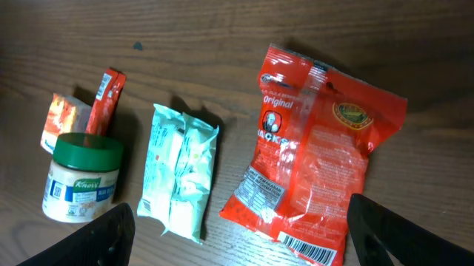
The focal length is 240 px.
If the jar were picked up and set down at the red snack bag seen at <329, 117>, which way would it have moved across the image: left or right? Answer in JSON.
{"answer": "right"}
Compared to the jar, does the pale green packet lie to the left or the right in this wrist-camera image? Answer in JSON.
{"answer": "right"}
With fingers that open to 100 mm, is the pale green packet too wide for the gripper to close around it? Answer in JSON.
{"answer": false}
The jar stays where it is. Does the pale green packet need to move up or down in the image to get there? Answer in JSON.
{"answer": "down"}
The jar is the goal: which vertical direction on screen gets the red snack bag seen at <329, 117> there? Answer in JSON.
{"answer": "down"}
